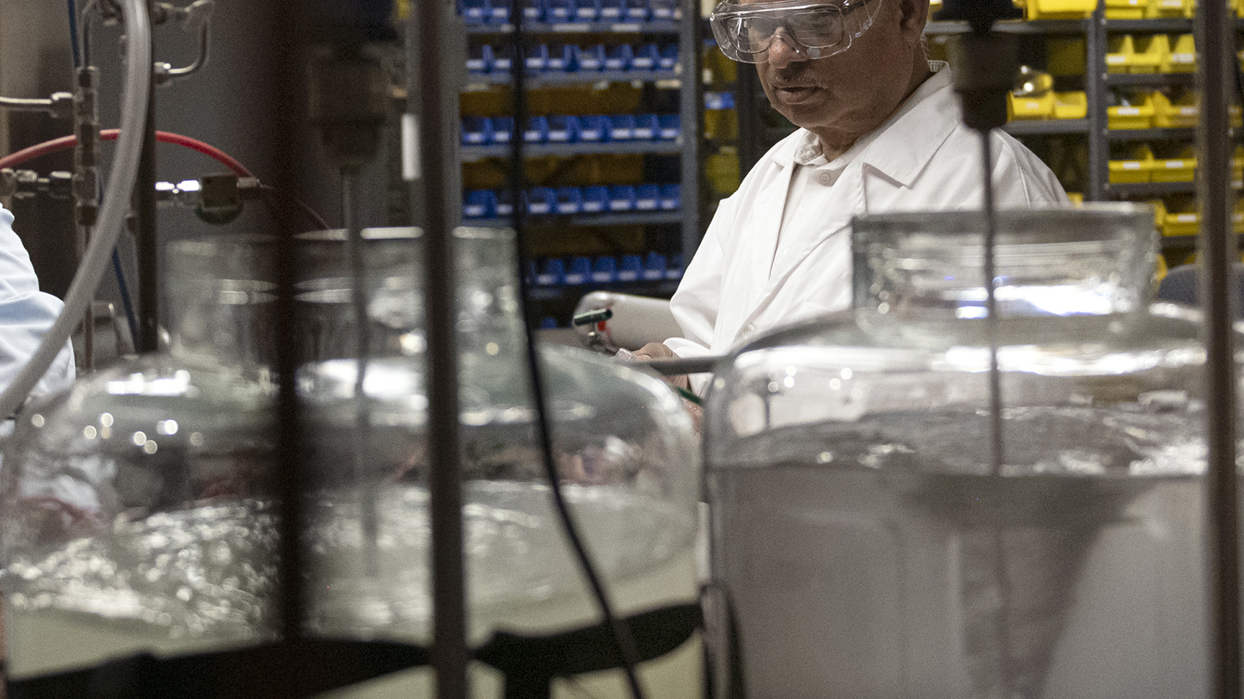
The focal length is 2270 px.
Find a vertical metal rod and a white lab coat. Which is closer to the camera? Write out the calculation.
Vertical metal rod: at (361, 371), depth ≈ 131.6 cm
White lab coat: at (863, 186), depth ≈ 238.1 cm
Compare the depths: 131.6 < 238.1
Closer to the camera: vertical metal rod
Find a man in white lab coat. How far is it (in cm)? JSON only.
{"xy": [838, 114], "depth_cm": 237.7}
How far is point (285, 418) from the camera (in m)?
1.21
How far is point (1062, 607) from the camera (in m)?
1.33
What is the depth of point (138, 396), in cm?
136.8
